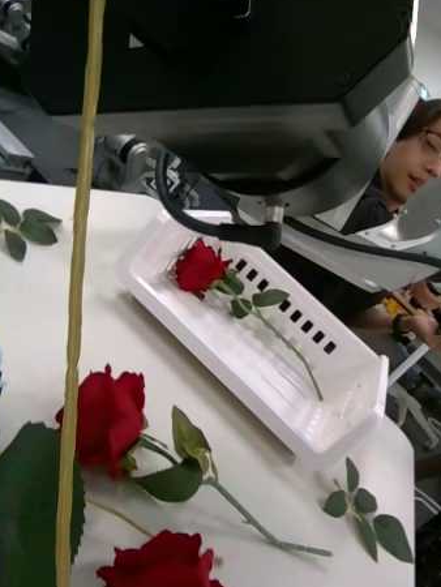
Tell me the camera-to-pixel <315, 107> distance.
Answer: Looks like 12.6 cm.
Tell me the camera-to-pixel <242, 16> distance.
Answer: Looks like 12.9 cm.
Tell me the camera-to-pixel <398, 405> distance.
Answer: Looks like 346.8 cm.
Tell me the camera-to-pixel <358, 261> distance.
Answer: Looks like 30.2 cm.
